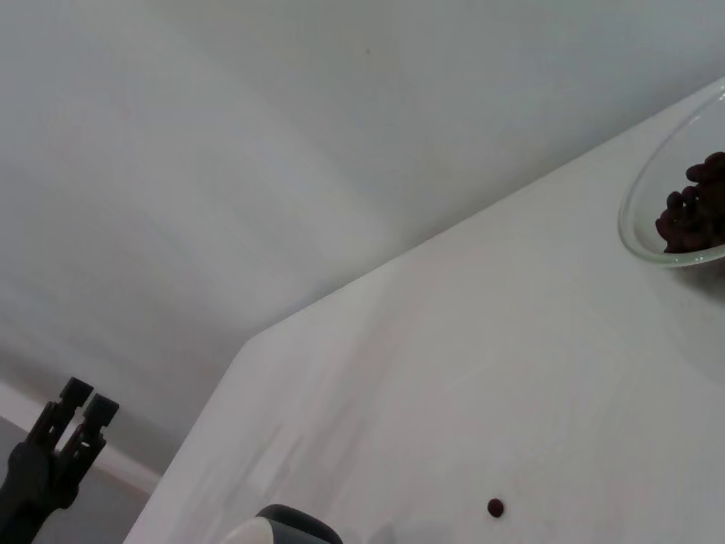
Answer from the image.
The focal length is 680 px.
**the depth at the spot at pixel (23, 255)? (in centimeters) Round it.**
91 centimeters.

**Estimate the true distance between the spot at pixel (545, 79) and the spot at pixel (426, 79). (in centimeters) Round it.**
9 centimeters.

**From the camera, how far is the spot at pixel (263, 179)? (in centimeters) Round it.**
66 centimeters.

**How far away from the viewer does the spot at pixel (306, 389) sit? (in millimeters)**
634 millimeters.

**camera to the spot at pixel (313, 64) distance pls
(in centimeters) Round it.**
54 centimeters.

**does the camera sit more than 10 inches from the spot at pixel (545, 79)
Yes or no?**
Yes.

